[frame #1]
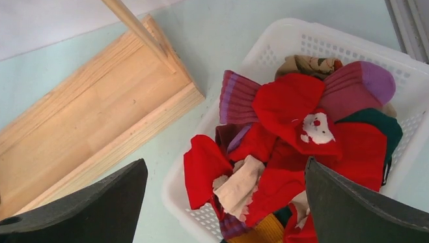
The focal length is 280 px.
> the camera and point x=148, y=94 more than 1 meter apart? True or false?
false
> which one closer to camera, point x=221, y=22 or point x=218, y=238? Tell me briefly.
That's point x=218, y=238.
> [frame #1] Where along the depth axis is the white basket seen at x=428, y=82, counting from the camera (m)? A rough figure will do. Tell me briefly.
0.34 meters from the camera.
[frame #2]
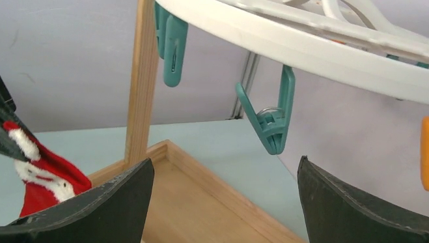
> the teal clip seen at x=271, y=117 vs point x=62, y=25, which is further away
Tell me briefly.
Point x=62, y=25, it's more distant.
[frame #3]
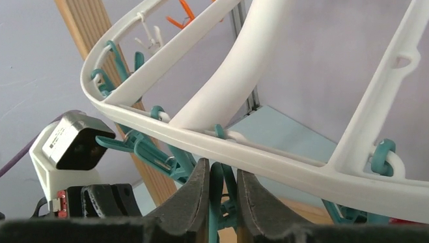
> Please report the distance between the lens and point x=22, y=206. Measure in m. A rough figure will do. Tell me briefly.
Roughly 0.65 meters from the viewpoint.
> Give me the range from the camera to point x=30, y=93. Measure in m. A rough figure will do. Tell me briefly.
Point x=30, y=93 sits about 0.56 meters away.
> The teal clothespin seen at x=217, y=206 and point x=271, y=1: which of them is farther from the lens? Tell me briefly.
The farther one is point x=271, y=1.
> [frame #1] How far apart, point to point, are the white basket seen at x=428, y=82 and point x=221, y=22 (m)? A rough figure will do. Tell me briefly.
Straight line: 0.41 meters.
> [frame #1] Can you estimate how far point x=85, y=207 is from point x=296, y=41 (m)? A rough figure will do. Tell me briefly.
About 0.43 meters apart.
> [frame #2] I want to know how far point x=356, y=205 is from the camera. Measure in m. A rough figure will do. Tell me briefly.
Close to 0.08 meters.
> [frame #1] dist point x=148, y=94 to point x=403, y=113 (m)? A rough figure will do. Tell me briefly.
Somewhere around 0.47 meters.
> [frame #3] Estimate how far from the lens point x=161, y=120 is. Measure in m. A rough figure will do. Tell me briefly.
Maybe 0.16 meters.
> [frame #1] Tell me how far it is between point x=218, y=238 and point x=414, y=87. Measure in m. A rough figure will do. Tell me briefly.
Around 0.33 meters, point to point.
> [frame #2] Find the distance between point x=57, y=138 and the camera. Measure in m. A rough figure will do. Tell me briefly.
Around 0.72 meters.
